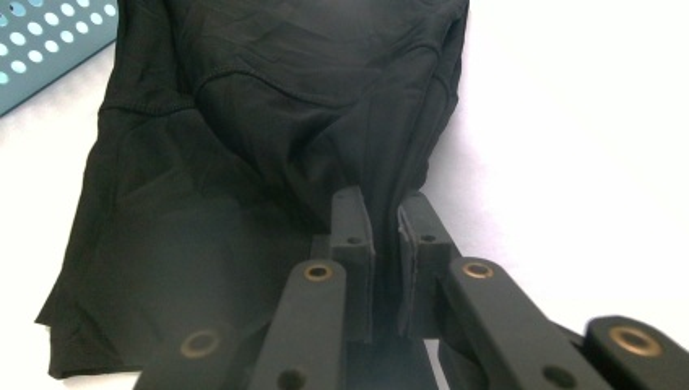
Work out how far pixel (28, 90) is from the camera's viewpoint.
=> around 29.3 cm
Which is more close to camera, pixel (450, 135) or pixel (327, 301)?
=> pixel (327, 301)
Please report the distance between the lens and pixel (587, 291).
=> around 13.2 cm
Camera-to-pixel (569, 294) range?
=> around 13.3 cm
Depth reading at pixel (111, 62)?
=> around 30.8 cm
